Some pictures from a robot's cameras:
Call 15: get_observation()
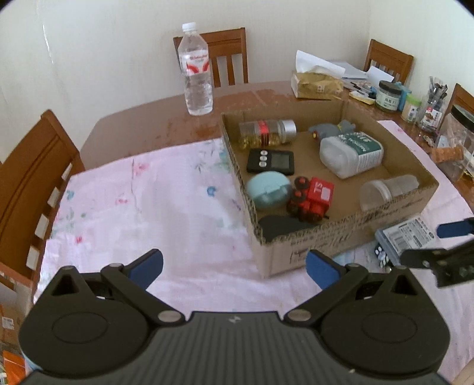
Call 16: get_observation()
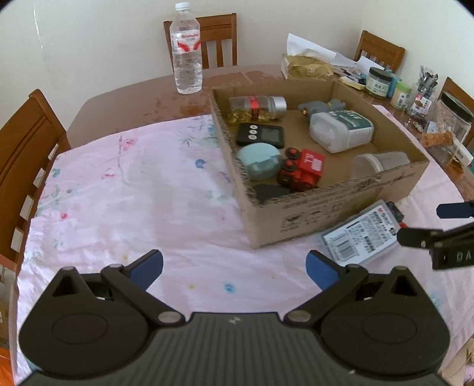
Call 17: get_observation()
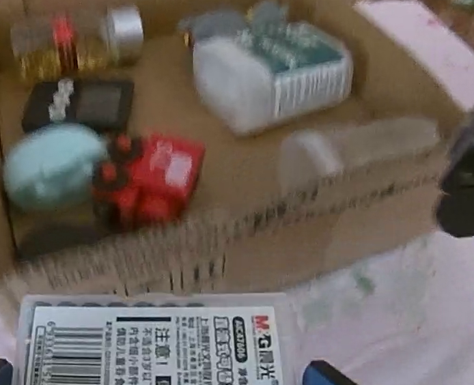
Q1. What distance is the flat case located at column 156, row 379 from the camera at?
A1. about 13.6 centimeters

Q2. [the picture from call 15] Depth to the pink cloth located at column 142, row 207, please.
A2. about 30.1 centimeters

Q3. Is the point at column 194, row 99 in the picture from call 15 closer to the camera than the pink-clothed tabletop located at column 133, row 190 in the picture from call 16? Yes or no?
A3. no

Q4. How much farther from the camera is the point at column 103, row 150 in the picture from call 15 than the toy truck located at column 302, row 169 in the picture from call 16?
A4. 19.5 centimeters

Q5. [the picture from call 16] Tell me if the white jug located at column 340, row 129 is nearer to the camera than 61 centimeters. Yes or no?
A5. yes

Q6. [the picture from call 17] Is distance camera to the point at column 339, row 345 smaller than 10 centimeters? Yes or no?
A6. no

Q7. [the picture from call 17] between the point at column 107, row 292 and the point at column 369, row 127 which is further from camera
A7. the point at column 369, row 127

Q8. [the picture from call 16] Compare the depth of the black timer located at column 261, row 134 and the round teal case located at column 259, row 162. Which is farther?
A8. the black timer

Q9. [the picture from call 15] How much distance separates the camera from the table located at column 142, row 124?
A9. about 48.8 centimeters

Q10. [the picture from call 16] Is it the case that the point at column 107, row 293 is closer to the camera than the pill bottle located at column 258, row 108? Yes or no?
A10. yes

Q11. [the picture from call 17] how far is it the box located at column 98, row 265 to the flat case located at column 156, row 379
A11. about 5.8 centimeters

